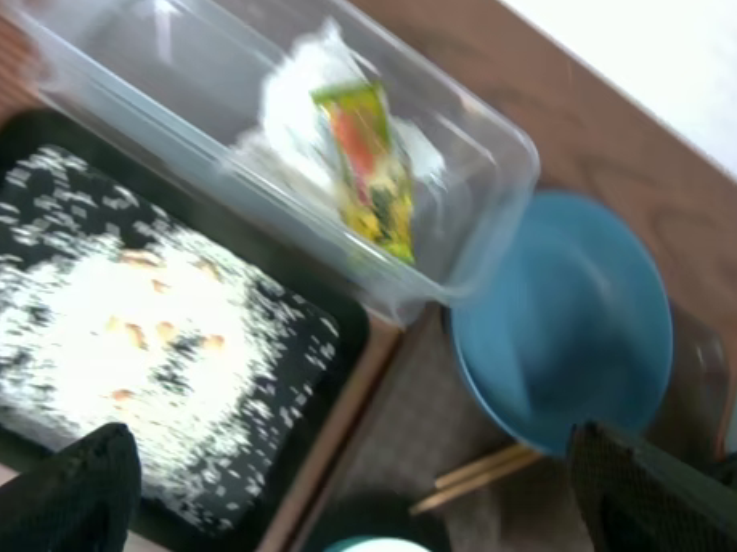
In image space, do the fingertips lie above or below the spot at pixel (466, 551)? Above.
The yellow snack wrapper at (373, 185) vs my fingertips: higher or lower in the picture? Higher.
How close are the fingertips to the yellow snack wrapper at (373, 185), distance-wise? 30.3 centimetres.
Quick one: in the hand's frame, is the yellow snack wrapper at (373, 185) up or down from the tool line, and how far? Down 4.4 centimetres.
